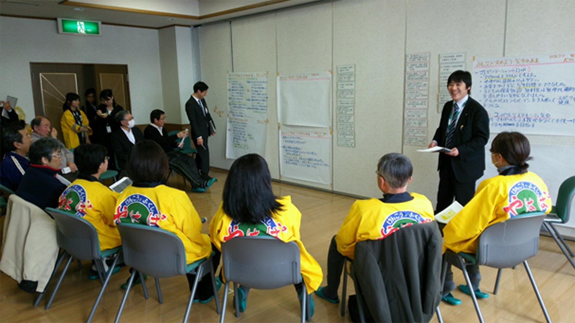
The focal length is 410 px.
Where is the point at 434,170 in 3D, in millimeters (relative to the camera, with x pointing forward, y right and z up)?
(4312, 1536, -90)

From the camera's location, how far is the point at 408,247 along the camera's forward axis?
1.81 metres

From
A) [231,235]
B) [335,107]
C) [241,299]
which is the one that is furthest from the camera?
[335,107]

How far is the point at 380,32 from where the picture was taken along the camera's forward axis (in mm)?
4590

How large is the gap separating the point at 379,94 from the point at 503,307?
2740 mm

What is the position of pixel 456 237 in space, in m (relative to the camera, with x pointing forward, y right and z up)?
(2.28, 0.93, -0.42)

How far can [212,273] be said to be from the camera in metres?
2.45

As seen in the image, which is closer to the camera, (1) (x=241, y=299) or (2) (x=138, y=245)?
(2) (x=138, y=245)

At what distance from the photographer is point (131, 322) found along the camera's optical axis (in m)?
2.51

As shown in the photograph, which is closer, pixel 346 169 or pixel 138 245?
pixel 138 245

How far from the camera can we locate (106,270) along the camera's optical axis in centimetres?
299

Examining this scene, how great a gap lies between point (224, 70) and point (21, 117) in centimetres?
311

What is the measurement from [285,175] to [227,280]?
4007 millimetres

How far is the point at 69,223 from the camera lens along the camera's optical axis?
7.74ft

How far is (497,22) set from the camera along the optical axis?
147 inches

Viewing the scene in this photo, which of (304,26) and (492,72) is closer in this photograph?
(492,72)

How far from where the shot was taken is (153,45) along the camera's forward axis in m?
7.42

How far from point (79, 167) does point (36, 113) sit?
4587 mm

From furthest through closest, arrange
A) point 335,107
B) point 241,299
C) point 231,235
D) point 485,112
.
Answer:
point 335,107, point 485,112, point 241,299, point 231,235

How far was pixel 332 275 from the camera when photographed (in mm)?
2553

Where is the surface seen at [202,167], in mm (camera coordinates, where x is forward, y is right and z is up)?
(5941, -1225, -86)

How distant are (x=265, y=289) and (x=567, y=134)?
9.76 ft

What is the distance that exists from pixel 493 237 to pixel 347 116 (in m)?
3.09
